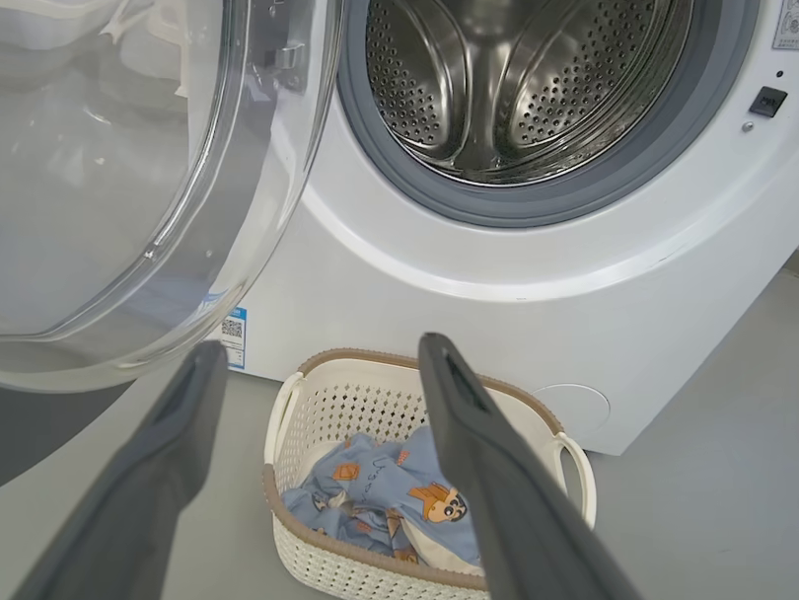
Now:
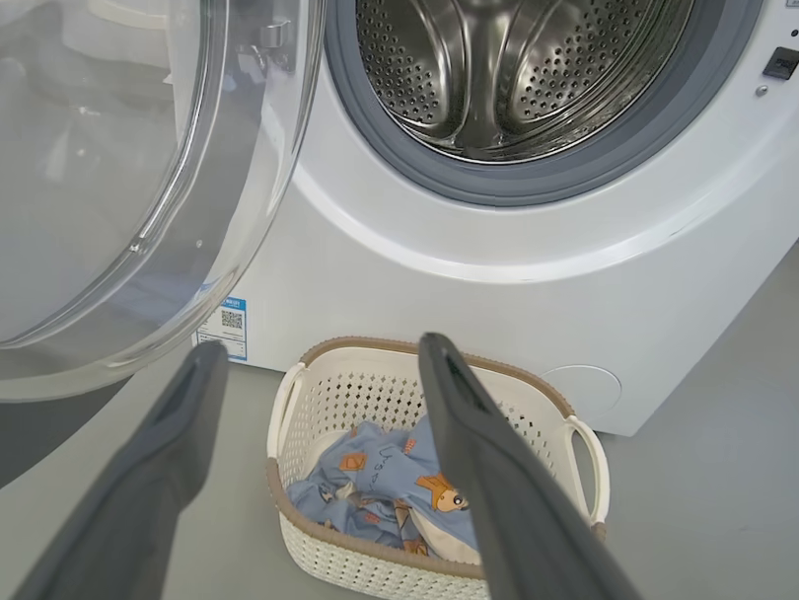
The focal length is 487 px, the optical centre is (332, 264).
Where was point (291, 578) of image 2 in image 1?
[282, 585]
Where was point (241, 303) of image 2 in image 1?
[242, 312]
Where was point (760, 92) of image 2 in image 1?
[746, 128]
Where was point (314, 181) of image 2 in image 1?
[319, 197]
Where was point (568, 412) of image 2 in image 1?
[558, 428]
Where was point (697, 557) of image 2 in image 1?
[680, 576]
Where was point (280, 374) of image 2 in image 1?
[278, 383]
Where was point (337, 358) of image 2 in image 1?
[334, 369]
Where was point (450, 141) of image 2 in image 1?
[449, 162]
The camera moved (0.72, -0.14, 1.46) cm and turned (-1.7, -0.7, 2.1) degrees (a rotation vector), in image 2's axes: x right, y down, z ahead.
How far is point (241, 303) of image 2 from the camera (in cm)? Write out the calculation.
In image 1: (242, 312)
Lens distortion: small
With the camera's turn undone = (242, 312) rotated by (1.7, 0.7, -2.1) degrees = (250, 301)
Parallax in x = 250 - 241 = 9 px, too small to triangulate
Depth by eye ≈ 53.9 cm
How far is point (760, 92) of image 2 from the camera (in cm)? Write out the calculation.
In image 1: (746, 128)
Lens distortion: too large to triangulate
Depth by eye ≈ 35.5 cm
